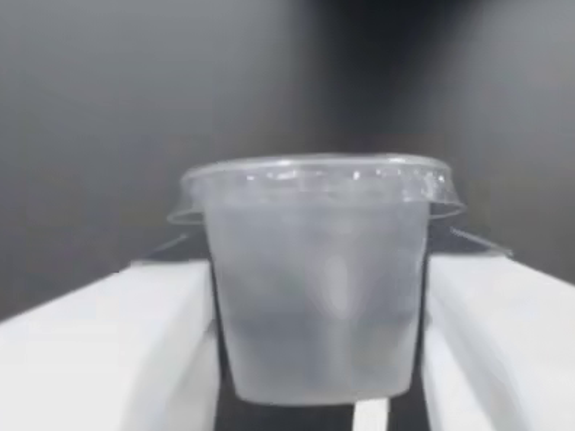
In camera coordinates, the spot at pixel (458, 103) has a depth of 0.32 m.
In this image, the depth of the spot at pixel (199, 34) is roughly 0.34 m.
Between the spot at pixel (48, 51) and the spot at pixel (555, 219), the object deeper in the scene is the spot at pixel (48, 51).
